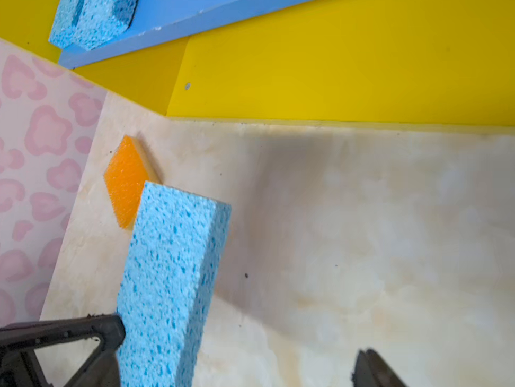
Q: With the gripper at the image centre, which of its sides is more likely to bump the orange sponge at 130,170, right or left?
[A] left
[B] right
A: [A]
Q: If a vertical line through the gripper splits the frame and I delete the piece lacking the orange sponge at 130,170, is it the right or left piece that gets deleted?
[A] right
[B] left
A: [A]
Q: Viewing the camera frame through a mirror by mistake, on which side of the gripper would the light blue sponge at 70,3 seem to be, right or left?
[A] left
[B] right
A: [B]
